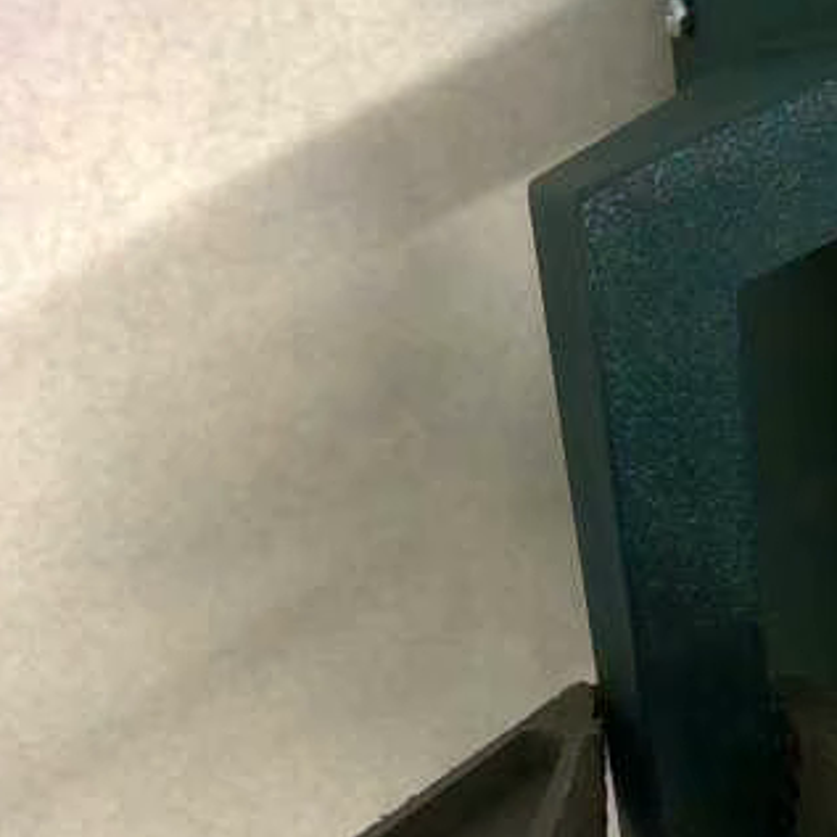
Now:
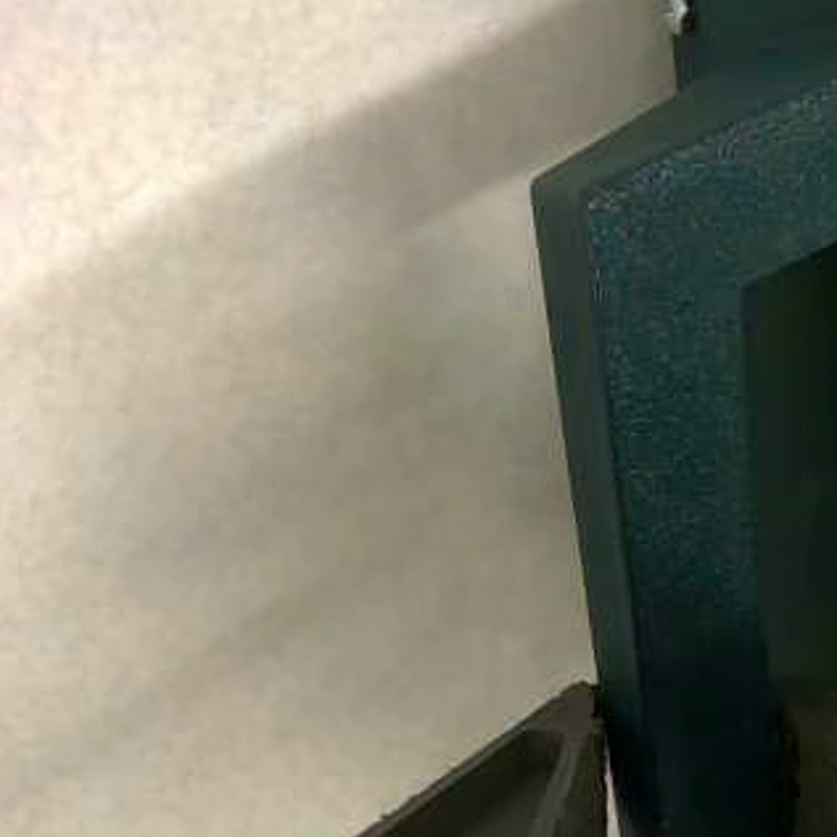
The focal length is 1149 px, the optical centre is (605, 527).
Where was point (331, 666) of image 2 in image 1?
[334, 669]
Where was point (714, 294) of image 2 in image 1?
[710, 294]
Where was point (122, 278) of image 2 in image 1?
[125, 282]
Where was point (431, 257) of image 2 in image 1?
[432, 260]
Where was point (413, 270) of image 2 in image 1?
[414, 273]
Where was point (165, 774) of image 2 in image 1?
[168, 777]
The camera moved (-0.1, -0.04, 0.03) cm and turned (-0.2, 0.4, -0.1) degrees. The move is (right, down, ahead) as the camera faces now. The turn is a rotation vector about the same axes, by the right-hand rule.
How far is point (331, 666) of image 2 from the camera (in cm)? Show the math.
In image 1: (334, 669)
Lens distortion: small
With the camera's turn undone = (334, 669) rotated by (0.2, -0.4, 0.1) degrees = (325, 665)
Parallax in x = 325 - 331 = -6 px, too small to triangulate
Depth by eye ≈ 20.2 cm
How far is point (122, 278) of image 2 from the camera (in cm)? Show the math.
In image 1: (125, 282)
Lens distortion: small
With the camera's turn undone = (125, 282) rotated by (0.2, -0.4, 0.1) degrees = (116, 276)
Parallax in x = 116 - 122 = -6 px, too small to triangulate
Depth by eye ≈ 17.2 cm
